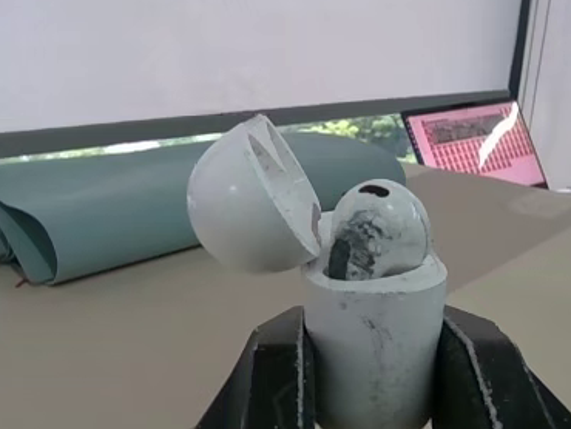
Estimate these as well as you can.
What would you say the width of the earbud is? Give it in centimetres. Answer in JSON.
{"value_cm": 1.3}
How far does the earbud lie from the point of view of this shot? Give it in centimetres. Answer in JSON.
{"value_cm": 8.1}
